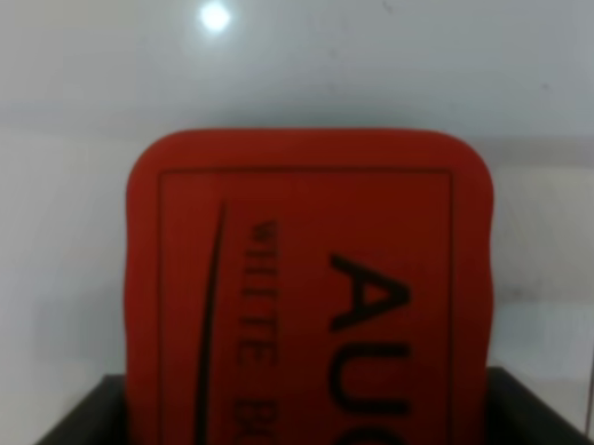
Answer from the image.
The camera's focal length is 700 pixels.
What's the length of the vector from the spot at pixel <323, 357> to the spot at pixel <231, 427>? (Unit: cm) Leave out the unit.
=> 1.7
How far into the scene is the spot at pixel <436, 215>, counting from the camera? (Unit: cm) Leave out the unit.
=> 10.8
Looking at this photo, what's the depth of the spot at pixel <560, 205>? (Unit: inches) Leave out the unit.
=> 5.7
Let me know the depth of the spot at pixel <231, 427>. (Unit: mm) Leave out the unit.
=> 105
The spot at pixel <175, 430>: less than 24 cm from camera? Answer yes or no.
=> Yes
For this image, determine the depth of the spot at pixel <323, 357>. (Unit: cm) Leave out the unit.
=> 10.6
